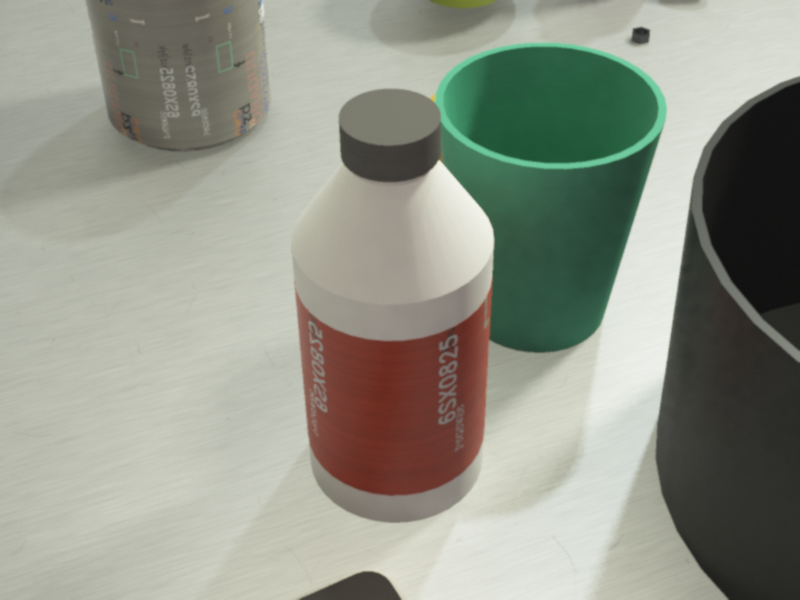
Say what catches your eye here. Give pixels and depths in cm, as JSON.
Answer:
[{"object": "cup", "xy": [551, 204], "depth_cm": 43.8}]

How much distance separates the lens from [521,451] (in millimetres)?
462

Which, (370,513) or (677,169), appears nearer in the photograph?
(370,513)

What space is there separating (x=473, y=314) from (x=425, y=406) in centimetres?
3.5

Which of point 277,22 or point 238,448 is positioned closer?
point 238,448

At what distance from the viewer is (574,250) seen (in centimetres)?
45.7

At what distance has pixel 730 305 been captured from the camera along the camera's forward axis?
35.5cm

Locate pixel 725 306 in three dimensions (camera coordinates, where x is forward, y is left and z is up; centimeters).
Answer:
(35.8, -9.4, -0.2)

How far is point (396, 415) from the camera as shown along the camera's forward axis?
401 millimetres

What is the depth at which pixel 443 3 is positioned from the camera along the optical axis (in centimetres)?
69.5

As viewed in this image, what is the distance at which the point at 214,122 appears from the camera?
1.955ft

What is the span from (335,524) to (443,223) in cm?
12.7

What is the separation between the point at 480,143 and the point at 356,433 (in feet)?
0.482

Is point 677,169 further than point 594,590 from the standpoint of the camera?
Yes

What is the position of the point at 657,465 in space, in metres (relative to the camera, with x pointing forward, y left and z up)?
(0.454, -0.094, -0.060)

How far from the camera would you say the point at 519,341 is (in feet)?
1.632

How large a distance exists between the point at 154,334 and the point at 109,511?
0.092m

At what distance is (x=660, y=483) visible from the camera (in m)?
0.448
